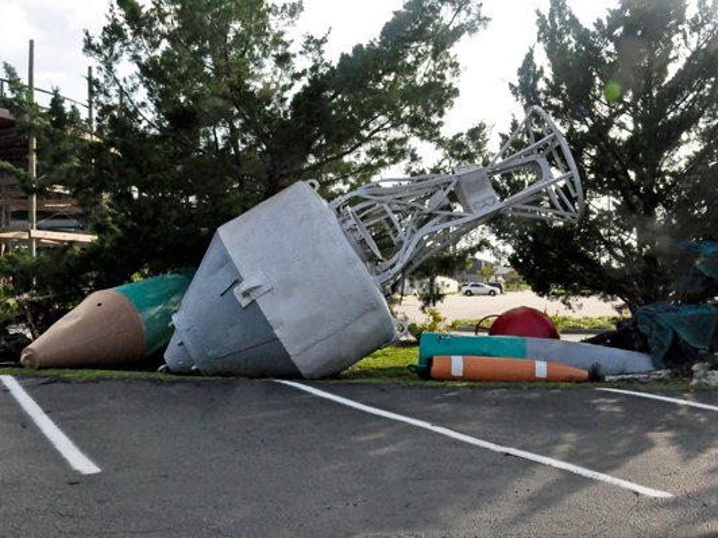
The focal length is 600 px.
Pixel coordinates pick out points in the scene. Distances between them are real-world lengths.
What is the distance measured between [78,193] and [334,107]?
5524 millimetres

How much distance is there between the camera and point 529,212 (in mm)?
12197

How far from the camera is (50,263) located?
40.2ft

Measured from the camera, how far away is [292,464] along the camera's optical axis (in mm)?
4632

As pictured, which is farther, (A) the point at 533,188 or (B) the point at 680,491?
(A) the point at 533,188

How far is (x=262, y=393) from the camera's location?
7152 mm

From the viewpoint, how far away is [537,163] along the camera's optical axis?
10.0 metres

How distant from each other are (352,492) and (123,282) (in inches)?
377

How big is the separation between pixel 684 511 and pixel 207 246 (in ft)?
31.2

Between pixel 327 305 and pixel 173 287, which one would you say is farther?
pixel 173 287

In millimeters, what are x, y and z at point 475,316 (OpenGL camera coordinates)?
(4777, -1935, -24778)

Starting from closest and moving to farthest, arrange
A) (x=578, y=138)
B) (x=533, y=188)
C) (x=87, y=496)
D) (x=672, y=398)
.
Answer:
(x=87, y=496) → (x=672, y=398) → (x=533, y=188) → (x=578, y=138)

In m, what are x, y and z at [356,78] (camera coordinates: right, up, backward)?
(-0.04, 3.51, -11.10)

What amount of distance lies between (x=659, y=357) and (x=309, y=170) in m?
7.36

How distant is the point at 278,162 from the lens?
38.3 feet

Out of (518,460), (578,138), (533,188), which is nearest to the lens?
(518,460)

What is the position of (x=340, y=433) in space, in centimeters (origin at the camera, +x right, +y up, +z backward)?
(-17, -152, -556)

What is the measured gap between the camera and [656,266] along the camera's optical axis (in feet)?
36.6

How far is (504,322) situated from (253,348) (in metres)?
4.70

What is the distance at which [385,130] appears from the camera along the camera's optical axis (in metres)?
12.9

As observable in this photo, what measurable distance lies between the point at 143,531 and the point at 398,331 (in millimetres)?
6337

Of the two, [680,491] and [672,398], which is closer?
[680,491]

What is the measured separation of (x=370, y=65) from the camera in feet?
36.6
